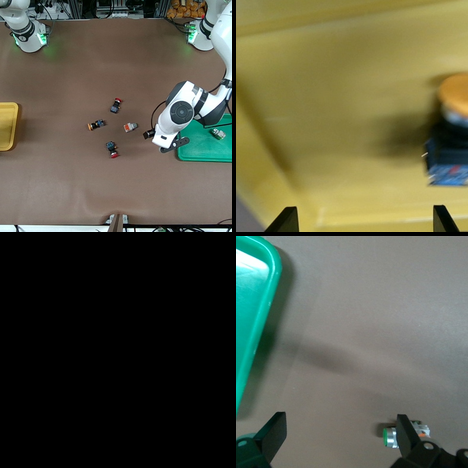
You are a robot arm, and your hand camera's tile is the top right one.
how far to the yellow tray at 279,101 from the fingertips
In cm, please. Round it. 10 cm.
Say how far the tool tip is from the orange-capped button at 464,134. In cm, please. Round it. 9 cm.
